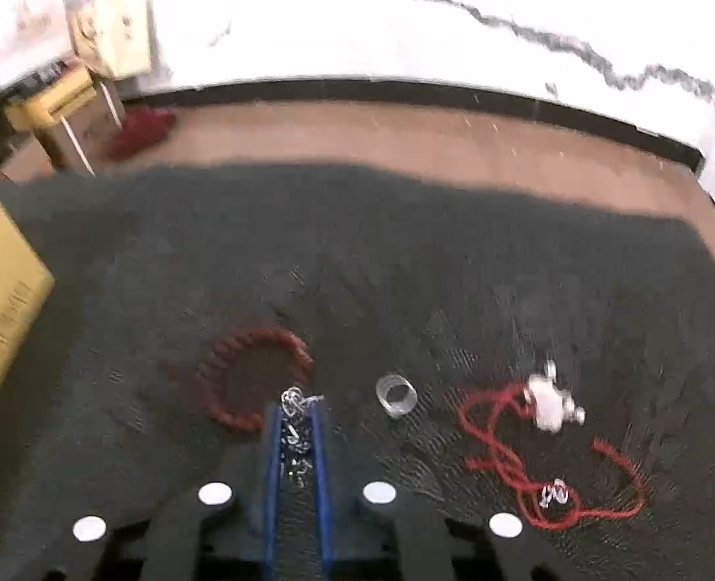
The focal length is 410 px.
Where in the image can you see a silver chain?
(295, 412)

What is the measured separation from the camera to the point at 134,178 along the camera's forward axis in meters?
0.374

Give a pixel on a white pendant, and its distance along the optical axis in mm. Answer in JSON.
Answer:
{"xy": [546, 405], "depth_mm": 208}

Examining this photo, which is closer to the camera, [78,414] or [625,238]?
[78,414]

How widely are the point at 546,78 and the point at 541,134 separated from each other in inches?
8.37

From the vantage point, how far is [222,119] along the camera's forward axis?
1.404m

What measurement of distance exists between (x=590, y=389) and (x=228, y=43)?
156.8 cm

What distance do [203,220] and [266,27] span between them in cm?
127.7

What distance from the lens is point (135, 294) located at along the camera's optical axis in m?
0.269

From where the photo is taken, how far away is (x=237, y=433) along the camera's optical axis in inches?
8.07

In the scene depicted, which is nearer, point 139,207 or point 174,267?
point 174,267

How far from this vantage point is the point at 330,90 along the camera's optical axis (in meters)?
1.391

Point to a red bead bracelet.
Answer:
(255, 376)

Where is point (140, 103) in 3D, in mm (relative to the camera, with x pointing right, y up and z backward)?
(-923, 855, -1467)

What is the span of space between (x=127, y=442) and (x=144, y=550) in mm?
173

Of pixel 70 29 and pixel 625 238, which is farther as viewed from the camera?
pixel 70 29

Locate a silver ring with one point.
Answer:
(397,396)

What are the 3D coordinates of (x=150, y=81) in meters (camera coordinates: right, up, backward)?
(-0.838, 0.916, -1.396)

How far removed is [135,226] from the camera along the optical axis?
32.1 centimetres

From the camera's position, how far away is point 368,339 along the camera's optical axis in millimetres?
243

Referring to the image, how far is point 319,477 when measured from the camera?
0.284 feet
